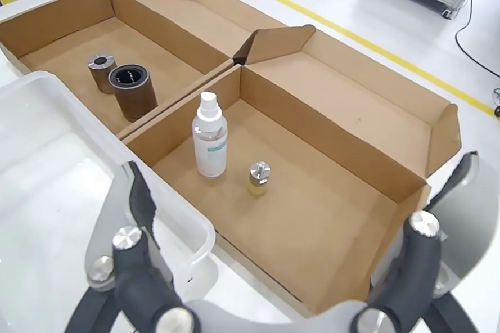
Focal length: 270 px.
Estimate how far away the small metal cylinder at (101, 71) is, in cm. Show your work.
Actual size ≈ 5.6 cm
Endpoints: (100, 91), (102, 55)
Size in the image = √((102 − 100)² + (91 − 55)²) = 36 px
Depth = focal length × actual size ÷ size in the image = 270 × 5.6 ÷ 36 = 42.0 cm
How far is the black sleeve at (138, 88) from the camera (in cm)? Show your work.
Actual size ≈ 5.1 cm
Endpoints: (116, 98), (152, 83)
Size in the image = √((152 − 116)² + (98 − 83)²) = 39 px
Depth = focal length × actual size ÷ size in the image = 270 × 5.1 ÷ 39 = 35.3 cm
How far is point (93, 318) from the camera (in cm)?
7.3
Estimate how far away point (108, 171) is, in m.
0.349
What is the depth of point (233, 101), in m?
0.449
